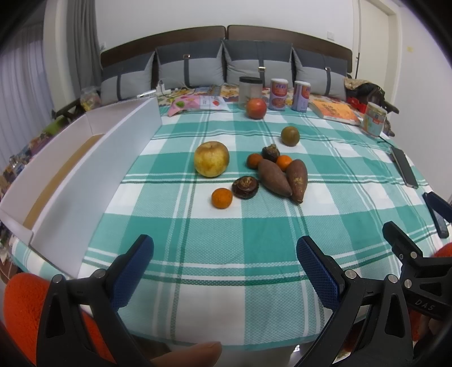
(1) For a time-of-flight sensor at the lens, would the yellow apple or the red fruit at pixel (256, 107) return its echo later? Answer the yellow apple or the red fruit at pixel (256, 107).
Solution: The red fruit.
(2) Adding atmospheric haze in post, where far objects fade toward gray, which of the red fruit at pixel (256, 107) or the yellow apple would keep more of its original color?
Solution: The yellow apple.
(3) If we want the yellow apple and the brown-green round fruit at pixel (289, 134) less likely to touch, which way should the brown-green round fruit at pixel (289, 134) be nudged sideways in the picture, left or right?
Solution: Right.
(4) When swapping the brown-green round fruit at pixel (289, 134) and the yellow apple, which object travels toward the left of the frame: the brown-green round fruit at pixel (289, 134) or the yellow apple?
Solution: The brown-green round fruit.
